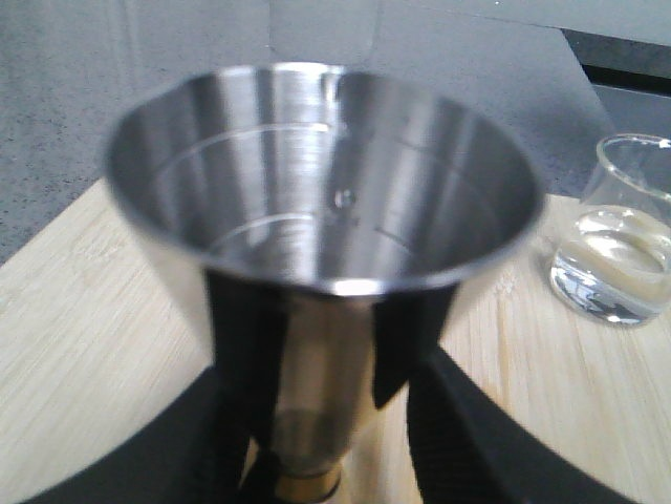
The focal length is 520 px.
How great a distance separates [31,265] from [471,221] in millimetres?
183

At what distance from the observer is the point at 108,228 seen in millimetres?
221

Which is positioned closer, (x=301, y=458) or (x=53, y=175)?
(x=301, y=458)

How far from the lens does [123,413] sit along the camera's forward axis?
0.507 ft

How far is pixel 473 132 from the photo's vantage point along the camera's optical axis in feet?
0.239

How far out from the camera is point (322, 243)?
9.7cm

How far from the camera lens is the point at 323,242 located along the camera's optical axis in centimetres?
9.6

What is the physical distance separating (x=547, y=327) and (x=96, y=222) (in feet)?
0.625

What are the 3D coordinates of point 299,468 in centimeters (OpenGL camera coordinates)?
(-0.6, -4.1, -8.9)

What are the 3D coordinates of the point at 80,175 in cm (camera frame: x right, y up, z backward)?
(-13.9, 3.0, -28.3)

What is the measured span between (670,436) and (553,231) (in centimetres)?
11.2

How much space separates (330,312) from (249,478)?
0.065 metres

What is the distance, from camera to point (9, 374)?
0.525ft

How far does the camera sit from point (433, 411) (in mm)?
90

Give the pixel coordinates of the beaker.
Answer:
(620, 236)

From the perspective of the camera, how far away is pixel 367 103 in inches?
3.17

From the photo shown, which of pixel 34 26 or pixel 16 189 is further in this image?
pixel 34 26

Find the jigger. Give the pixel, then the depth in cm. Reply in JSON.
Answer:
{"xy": [325, 200], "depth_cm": 9.2}

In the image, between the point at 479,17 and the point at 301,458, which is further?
the point at 479,17
